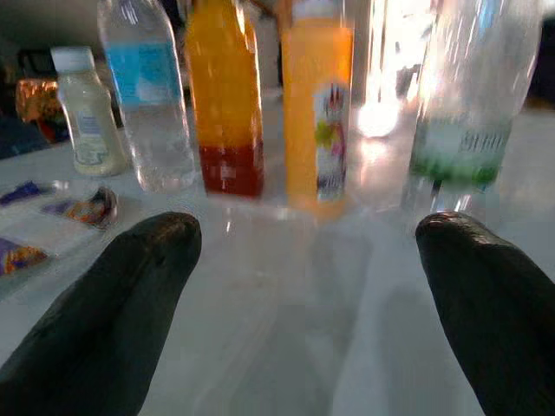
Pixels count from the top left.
Is the spot at pixel 72,188 more than 0.64 m from where the picture was taken? no
Compute the norm of the vector from the spot at pixel 346,39 to the yellow-orange bottle at 316,121. Measure in m. Number only. 0.060
Please compare the spot at pixel 256,381 and the spot at pixel 16,257 and say which is nearer to the camera. spot at pixel 256,381
Compared to the spot at pixel 9,290, how much farther from the lens is the spot at pixel 313,187? Measure in m. Number only. 0.068
From where this photo was taken, how far away is the yellow-orange bottle at 316,121? Measure in m. Number only. 0.261
Quick check: how far is the spot at pixel 265,263 from the spot at pixel 72,188? Measure in m. Number only. 0.200
Estimate how far from the lens the spot at pixel 265,263 is. Measure in m. Number only. 0.246
the camera and the spot at pixel 346,39 more than 0.2 m apart? yes
